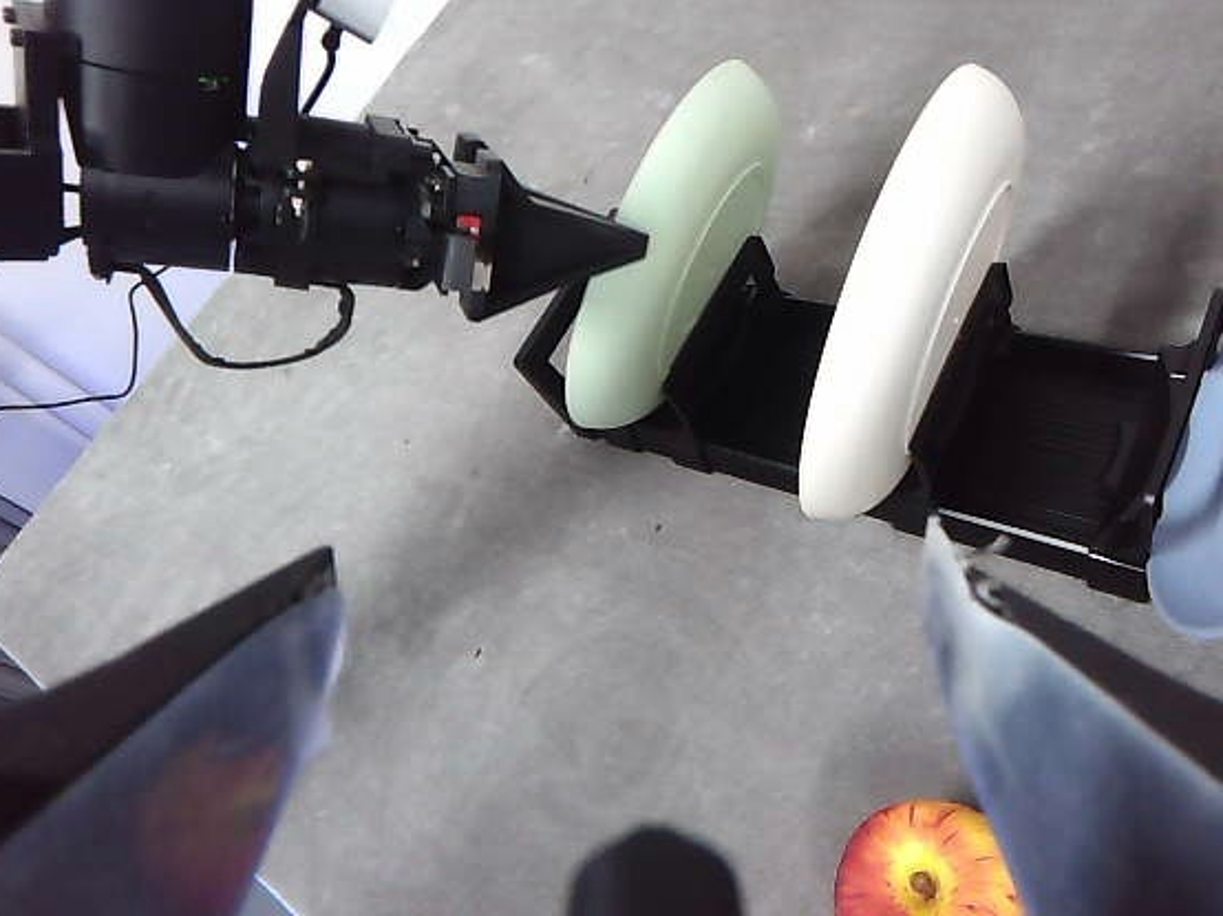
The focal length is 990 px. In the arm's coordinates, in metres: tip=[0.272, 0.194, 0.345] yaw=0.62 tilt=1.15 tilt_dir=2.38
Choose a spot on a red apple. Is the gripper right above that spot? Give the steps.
Red apple: at (928, 861)
Spot straight below the gripper: below the image
Offset right in the image: about -0.004 m
Offset up in the image: about 0.042 m
Image right, in the arm's axes = (cos(yaw), sin(yaw)) = (cos(0.62), sin(0.62)) = (0.814, 0.581)
Image up, in the arm's axes = (-sin(yaw), cos(yaw)) = (-0.581, 0.814)
Move = offset right * image right + offset up * image up = -0.004 * (0.814, 0.581) + 0.042 * (-0.581, 0.814) = (-0.028, 0.032) m
New position = tip + move = (0.272, 0.194) + (-0.028, 0.032) = (0.244, 0.226) m
Distance to move = sqrt((-0.028)^2 + 0.032^2) = 0.043 m
Lined up (within 0.02 m)? 0.043 >= 0.02, so no
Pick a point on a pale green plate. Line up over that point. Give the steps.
Pale green plate: at (678, 243)
Spot straight below the gripper: below the image
Offset right in the image: about -0.047 m
Offset up in the image: about 0.266 m
Image right, in the arm's axes = (cos(yaw), sin(yaw)) = (cos(0.62), sin(0.62)) = (0.814, 0.581)
Image up, in the arm's axes = (-sin(yaw), cos(yaw)) = (-0.581, 0.814)
Move = offset right * image right + offset up * image up = -0.047 * (0.814, 0.581) + 0.266 * (-0.581, 0.814) = (-0.193, 0.189) m
New position = tip + move = (0.272, 0.194) + (-0.193, 0.189) = (0.079, 0.383) m
Distance to move = sqrt((-0.193)^2 + 0.189^2) = 0.270 m
Lined up before the move (within 0.02 m)? 0.270 >= 0.02, so no
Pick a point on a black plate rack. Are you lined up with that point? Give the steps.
Black plate rack: at (1021, 453)
Spot straight below the gripper: below the image
Offset right in the image: about 0.069 m
Offset up in the image: about 0.224 m
Image right, in the arm's axes = (cos(yaw), sin(yaw)) = (cos(0.62), sin(0.62)) = (0.814, 0.581)
Image up, in the arm's axes = (-sin(yaw), cos(yaw)) = (-0.581, 0.814)
Move = offset right * image right + offset up * image up = 0.069 * (0.814, 0.581) + 0.224 * (-0.581, 0.814) = (-0.074, 0.222) m
New position = tip + move = (0.272, 0.194) + (-0.074, 0.222) = (0.198, 0.416) m
Distance to move = sqrt((-0.074)^2 + 0.222^2) = 0.234 m
Lined up (within 0.02 m)? 0.234 >= 0.02, so no
